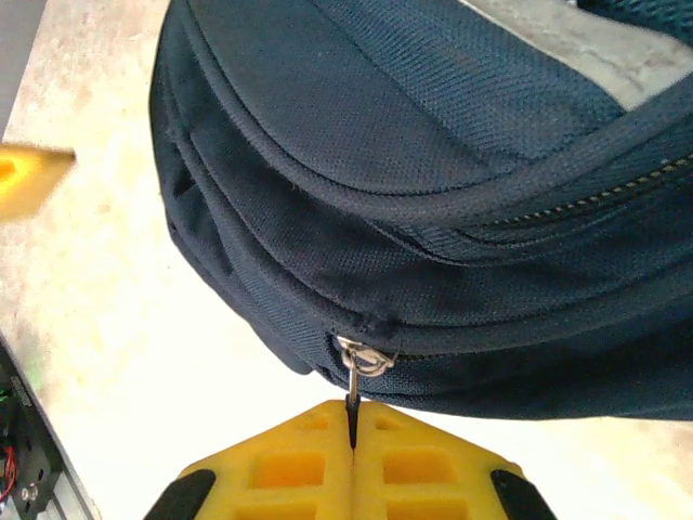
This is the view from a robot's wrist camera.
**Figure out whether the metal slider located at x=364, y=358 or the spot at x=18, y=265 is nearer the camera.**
the metal slider located at x=364, y=358

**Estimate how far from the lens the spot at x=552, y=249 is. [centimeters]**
It's 8.0 centimeters away.

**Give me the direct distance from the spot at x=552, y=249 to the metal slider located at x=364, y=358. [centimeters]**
4.3 centimeters or so.

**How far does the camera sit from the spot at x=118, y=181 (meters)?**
About 0.355 meters.

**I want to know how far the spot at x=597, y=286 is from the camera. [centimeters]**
7.6 centimeters from the camera.

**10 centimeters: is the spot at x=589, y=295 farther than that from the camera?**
Nope

